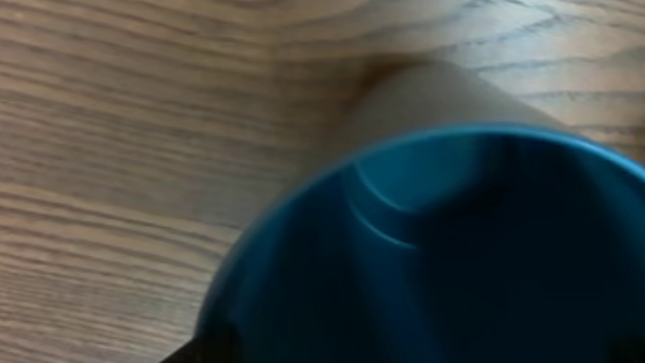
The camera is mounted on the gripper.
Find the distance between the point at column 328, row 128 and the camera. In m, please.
0.257 m
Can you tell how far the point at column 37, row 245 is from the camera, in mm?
290 mm
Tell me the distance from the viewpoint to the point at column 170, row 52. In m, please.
0.256 m
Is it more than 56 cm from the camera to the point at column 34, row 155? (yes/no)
no
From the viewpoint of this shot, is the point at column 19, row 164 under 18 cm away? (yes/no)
no
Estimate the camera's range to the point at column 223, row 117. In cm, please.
26.2 cm
